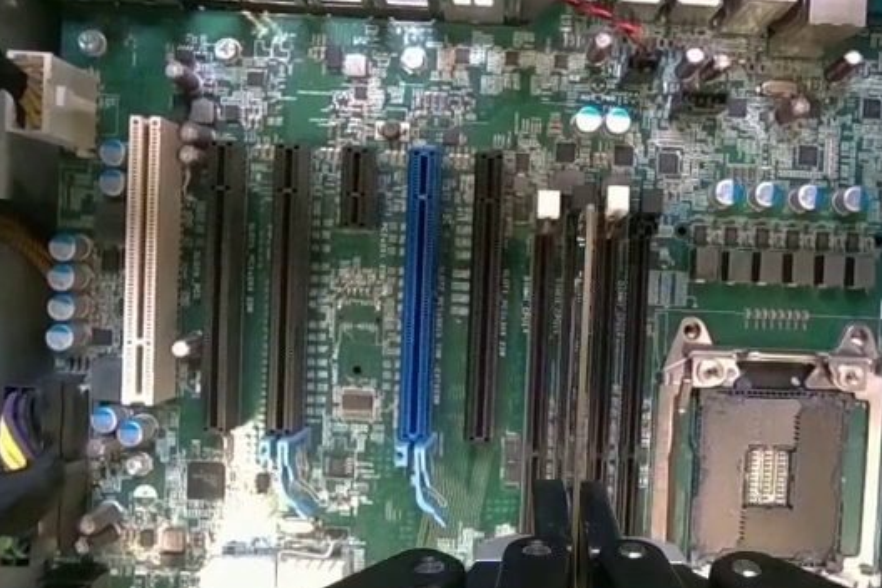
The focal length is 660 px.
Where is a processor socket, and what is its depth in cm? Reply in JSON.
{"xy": [764, 460], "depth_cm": 21.4}
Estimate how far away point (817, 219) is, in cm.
21.4
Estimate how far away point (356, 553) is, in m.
0.212
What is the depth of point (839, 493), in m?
0.216
